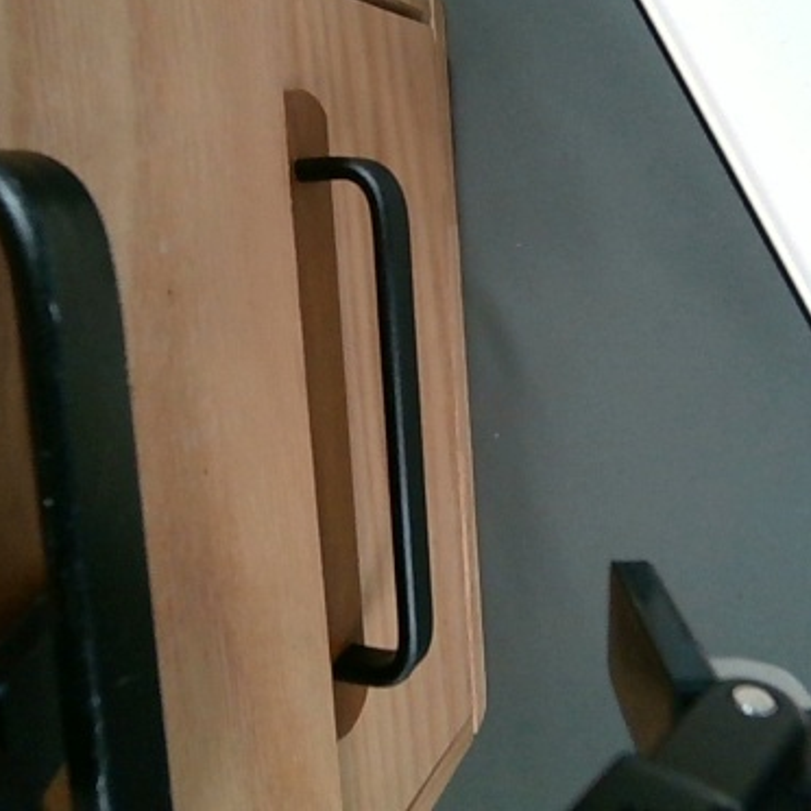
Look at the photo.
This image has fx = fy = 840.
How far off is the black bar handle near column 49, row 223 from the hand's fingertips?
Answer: Distance is 8.3 centimeters.
